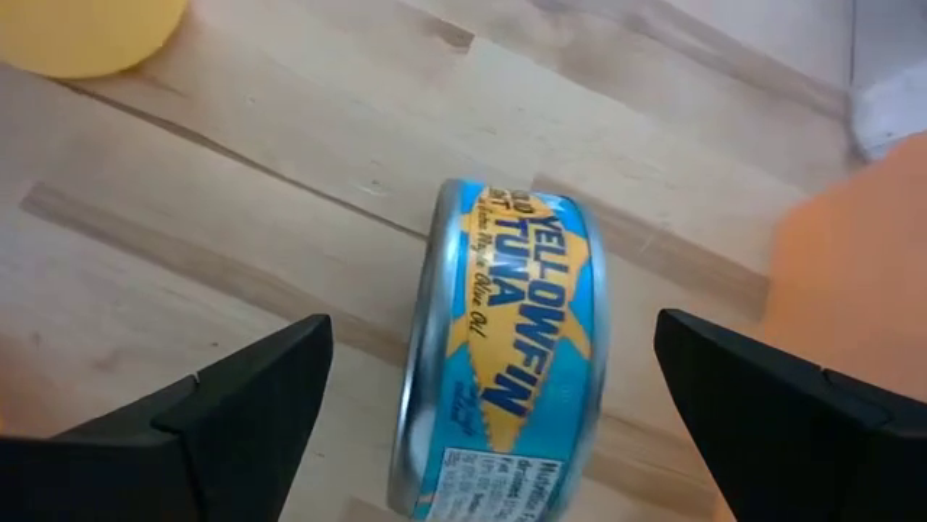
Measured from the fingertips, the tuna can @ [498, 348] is 2.6 centimeters away.
